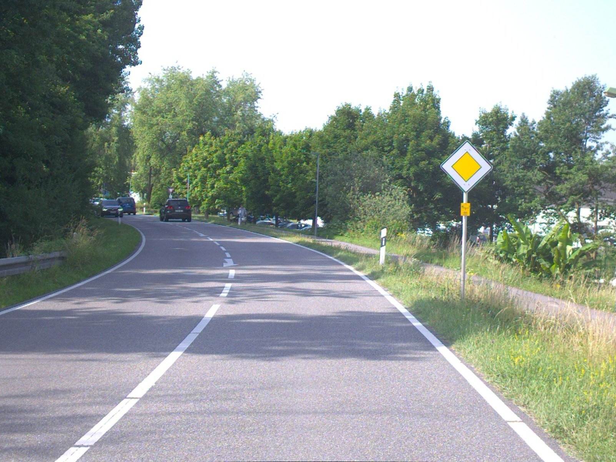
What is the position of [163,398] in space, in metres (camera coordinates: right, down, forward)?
(-1.23, 1.42, 11.24)

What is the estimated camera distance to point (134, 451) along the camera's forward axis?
28.7 feet

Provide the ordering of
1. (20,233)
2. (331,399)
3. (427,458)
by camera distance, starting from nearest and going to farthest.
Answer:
(427,458)
(331,399)
(20,233)

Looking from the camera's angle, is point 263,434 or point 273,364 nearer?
point 263,434

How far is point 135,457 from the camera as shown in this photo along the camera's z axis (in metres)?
8.55

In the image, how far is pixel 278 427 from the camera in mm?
9803

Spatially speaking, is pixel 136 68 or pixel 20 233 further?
pixel 136 68

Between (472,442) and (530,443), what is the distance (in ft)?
1.33

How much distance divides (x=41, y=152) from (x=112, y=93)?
27568 millimetres

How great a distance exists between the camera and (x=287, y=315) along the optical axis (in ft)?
67.0

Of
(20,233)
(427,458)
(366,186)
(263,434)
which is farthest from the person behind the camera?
(366,186)

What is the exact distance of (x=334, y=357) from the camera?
14675 millimetres

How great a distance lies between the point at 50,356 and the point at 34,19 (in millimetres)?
31043

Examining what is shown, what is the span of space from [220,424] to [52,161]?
1487 inches

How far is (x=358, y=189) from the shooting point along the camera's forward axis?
2979 inches

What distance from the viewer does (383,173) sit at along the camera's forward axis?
248 ft

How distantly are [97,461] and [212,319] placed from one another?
1109 cm

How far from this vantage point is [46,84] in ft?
146

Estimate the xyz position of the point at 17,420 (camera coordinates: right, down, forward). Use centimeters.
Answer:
(-217, 140, 987)

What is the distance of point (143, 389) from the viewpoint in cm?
1176

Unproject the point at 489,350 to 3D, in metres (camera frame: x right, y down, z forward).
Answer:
(1.92, 1.26, 13.96)

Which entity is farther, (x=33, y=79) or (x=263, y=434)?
(x=33, y=79)

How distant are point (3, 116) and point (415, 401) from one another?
2977 cm
